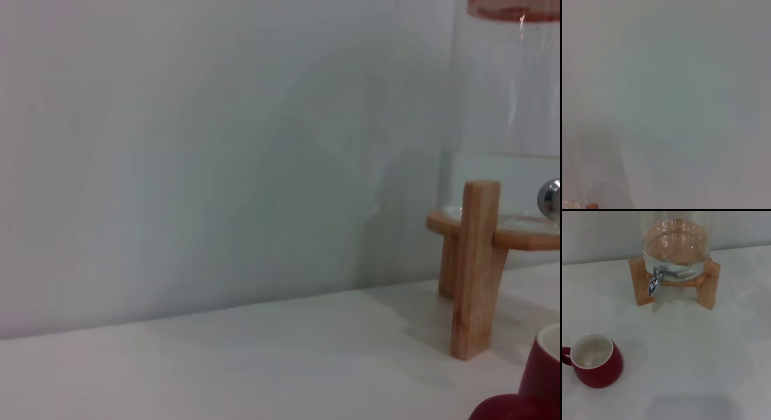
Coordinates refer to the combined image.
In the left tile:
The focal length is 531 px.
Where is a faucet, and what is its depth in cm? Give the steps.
Position in the image: (551, 200)
Edges: (549, 181), (549, 218)
Apparent span = 218 − 181 = 37 px
True span ≈ 2.8 cm
Depth = focal length × true span ÷ apparent span = 531 × 2.8 ÷ 37 = 40.2 cm
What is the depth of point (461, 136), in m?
0.526
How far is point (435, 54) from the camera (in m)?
0.587
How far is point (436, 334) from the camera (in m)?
0.475
